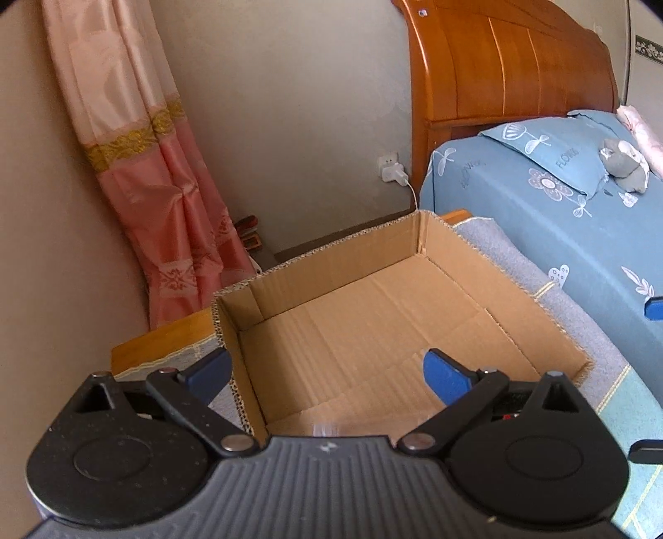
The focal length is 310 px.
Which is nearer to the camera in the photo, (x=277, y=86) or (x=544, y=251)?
(x=544, y=251)

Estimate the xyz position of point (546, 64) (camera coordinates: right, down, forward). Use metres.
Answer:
(0.920, -0.896, 0.807)

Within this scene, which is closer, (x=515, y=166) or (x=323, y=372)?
(x=323, y=372)

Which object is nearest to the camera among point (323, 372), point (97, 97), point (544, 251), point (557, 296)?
point (323, 372)

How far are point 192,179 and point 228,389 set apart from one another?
1.514ft

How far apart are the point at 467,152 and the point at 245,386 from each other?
2.929 ft

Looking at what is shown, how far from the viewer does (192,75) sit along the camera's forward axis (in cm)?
65.7

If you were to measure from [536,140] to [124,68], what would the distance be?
1.055 m

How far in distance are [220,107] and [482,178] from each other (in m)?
0.755

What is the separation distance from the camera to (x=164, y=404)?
0.237ft

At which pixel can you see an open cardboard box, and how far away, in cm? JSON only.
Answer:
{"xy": [456, 241], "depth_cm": 30.0}

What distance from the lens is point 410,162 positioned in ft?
3.696

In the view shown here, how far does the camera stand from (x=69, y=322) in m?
0.313

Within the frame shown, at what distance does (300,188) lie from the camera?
102.8 centimetres

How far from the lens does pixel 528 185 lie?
67.7 centimetres

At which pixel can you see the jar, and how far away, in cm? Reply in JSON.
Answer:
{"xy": [325, 430], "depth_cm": 23.2}

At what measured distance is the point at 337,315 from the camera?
32.1 centimetres

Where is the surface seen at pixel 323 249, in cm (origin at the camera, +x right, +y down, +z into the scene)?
(-0.5, -2.8, 30.7)

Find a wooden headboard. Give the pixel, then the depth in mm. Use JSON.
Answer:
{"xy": [497, 69], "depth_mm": 772}

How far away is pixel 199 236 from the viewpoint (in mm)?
636
